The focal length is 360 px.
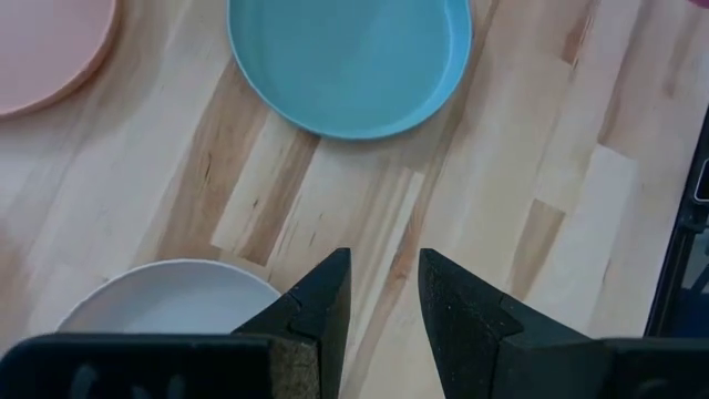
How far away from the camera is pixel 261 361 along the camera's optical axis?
0.034 metres

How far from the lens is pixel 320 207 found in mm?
276

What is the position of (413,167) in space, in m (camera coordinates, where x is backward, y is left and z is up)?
(-0.289, -0.046, 0.028)

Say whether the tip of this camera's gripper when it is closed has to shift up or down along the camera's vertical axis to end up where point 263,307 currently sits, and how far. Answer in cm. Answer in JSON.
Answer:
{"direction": "down", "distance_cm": 5.8}

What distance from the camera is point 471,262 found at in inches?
11.38

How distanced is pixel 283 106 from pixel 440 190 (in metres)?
0.140

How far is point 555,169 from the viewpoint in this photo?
1.006 ft

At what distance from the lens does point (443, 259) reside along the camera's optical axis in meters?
0.096

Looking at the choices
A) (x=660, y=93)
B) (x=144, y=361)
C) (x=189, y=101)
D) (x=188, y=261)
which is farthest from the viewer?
(x=660, y=93)

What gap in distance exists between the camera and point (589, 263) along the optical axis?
30.3 centimetres

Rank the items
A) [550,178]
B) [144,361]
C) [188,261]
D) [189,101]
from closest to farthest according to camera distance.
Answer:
[144,361] → [188,261] → [189,101] → [550,178]

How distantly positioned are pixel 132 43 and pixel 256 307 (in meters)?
0.218

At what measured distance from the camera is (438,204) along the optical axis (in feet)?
0.949

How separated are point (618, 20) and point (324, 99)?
0.287 meters

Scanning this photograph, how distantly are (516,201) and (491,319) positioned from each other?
260 millimetres

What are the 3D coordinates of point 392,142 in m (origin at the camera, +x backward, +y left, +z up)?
(-0.288, -0.029, 0.048)

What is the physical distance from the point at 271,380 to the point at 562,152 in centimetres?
33.7

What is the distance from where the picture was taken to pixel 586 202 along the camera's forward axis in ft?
1.011

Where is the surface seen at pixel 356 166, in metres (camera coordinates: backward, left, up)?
(-0.282, 0.000, 0.028)

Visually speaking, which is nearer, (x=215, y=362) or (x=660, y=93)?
(x=215, y=362)

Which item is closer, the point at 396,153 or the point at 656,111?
the point at 396,153

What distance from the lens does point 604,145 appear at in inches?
12.42

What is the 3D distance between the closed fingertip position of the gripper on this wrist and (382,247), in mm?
171

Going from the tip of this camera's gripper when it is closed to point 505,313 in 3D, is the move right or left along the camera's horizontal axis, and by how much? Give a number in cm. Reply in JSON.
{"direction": "right", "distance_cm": 1.8}

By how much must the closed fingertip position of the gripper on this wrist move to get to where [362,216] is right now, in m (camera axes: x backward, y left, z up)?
(-0.170, 0.005, 0.008)

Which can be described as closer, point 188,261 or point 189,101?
point 188,261

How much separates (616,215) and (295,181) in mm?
278
